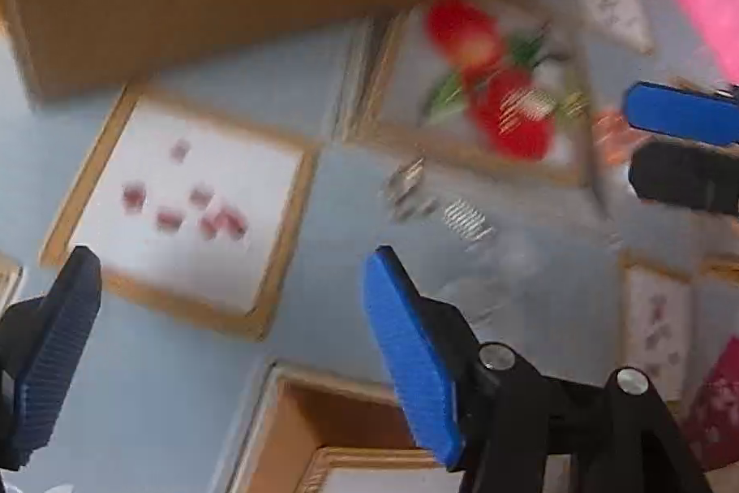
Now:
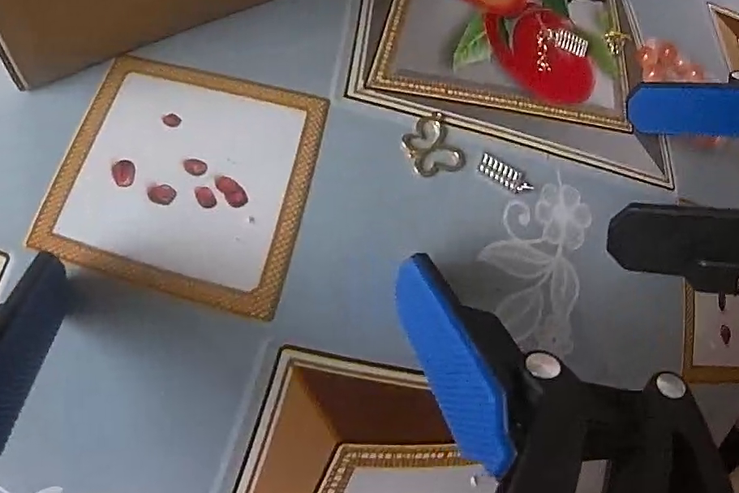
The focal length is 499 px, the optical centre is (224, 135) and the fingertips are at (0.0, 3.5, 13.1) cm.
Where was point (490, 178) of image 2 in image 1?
[456, 223]
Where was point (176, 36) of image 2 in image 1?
[185, 67]
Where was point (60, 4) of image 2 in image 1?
[89, 33]
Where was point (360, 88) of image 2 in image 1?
[347, 135]
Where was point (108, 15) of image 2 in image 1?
[129, 46]
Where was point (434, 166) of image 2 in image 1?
[408, 210]
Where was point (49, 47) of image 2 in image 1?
[69, 67]
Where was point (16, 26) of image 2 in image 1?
[44, 45]
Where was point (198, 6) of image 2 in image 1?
[207, 41]
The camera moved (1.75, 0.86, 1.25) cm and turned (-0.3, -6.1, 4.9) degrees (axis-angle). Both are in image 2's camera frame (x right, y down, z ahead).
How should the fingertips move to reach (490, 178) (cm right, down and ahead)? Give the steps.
In image 1: (456, 223)
Lens distortion: large, but it mostly cancels out here
With the camera's turn undone = (456, 223) rotated by (0.3, 6.1, -4.9) degrees = (531, 202)
Parallax in x = 531 - 490 = 41 px
Pixels from centre = 531 - 224 = 307 px
Depth = (focal length * move right - pixels from centre * move ahead) / parallax = (499 * 1.75 - 307 * 1.25) / 41 = (873.25 - 383.75) / 41 = 489.5 / 41 = 11.9 cm
Right of the camera ≈ 7.1 cm
Down from the camera ≈ 1.1 cm
Offset = (right, down, depth) - fingertips = (7.1, 1.1, 11.9) - (0.0, 3.5, 13.1) = (7.1, -2.4, -1.2) cm
Between the fingers? no
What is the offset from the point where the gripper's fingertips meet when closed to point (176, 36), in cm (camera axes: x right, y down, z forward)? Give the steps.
In image 1: (185, 67)
Lens distortion: small
With the camera's turn undone = (185, 67) rotated by (0.3, 6.1, -4.9) degrees = (232, 66)
Parallax in x = 232 - 176 = 56 px
Pixels from centre = 232 - 224 = 8 px
Depth = (focal length * move right - pixels from centre * move ahead) / parallax = (499 * 1.75 - 8 * 1.25) / 56 = (873.25 - 10) / 56 = 863.25 / 56 = 15.4 cm
Right of the camera = (x - centre x) * depth / focal length = (176 - 224) * 15.4 / 499 = -1.5 cm
Down from the camera = (y - centre y) * depth / focal length = (36 - 135) * 15.4 / 499 = -3.1 cm
Offset = (right, down, depth) - fingertips = (-1.5, -3.1, 15.4) - (0.0, 3.5, 13.1) = (-1.5, -6.6, 2.3) cm
Between the fingers? no
